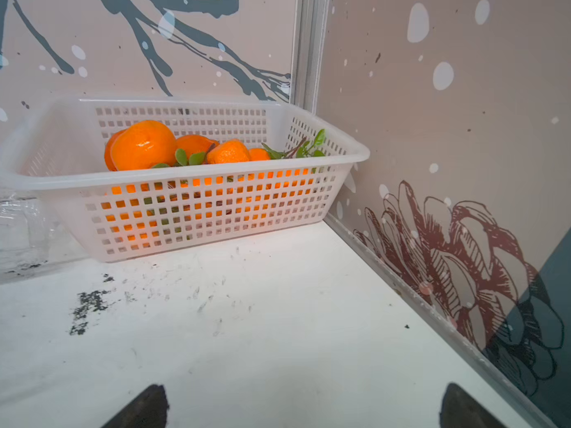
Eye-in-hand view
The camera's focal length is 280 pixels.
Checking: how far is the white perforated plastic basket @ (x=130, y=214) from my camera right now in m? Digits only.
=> 0.249
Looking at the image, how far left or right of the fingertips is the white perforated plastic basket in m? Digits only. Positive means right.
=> -0.157
